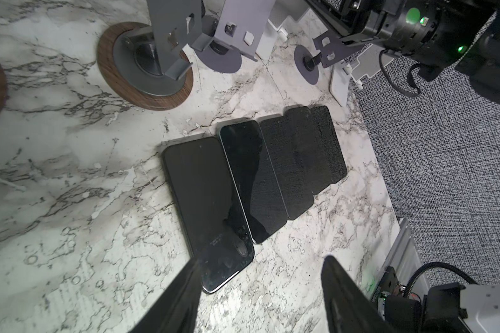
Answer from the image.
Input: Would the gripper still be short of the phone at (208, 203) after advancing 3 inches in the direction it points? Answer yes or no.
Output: yes
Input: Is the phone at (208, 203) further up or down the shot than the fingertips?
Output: up
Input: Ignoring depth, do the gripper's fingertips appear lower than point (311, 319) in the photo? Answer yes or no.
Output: no
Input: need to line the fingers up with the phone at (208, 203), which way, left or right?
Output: left
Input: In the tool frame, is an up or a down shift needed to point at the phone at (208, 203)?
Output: down
